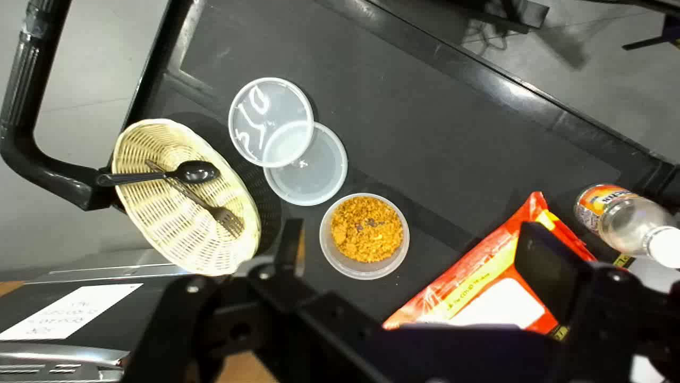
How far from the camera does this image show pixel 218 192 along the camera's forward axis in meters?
0.567

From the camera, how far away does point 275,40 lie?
1.667 ft

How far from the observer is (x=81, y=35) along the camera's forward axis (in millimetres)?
1435

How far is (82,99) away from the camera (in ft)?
4.887

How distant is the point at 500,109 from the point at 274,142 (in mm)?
294

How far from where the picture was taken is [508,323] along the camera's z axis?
48.1cm

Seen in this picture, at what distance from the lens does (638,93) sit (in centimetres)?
45.5

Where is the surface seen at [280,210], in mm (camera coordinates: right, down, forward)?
(-86, 27, 561)

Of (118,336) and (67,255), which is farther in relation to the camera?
(67,255)

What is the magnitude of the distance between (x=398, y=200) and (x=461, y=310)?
0.163 meters

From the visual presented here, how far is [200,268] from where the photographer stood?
21.71 inches

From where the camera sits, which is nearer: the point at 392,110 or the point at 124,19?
the point at 392,110

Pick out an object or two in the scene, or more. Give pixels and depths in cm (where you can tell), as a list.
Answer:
- tan woven basket (139, 159): 55.0 cm
- red bag (467, 298): 49.5 cm
- black cart handle (58, 173): 51.6 cm
- dark fork (226, 217): 56.9 cm
- black spoon (197, 172): 54.8 cm
- clear bottle (619, 217)

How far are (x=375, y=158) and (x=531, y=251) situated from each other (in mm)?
380

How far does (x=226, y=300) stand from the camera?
4.27 inches

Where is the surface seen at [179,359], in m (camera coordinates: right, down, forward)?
(-0.033, 0.035, 0.080)

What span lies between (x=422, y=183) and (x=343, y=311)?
0.444m

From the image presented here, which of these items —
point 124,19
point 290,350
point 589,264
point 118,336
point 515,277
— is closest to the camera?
point 290,350
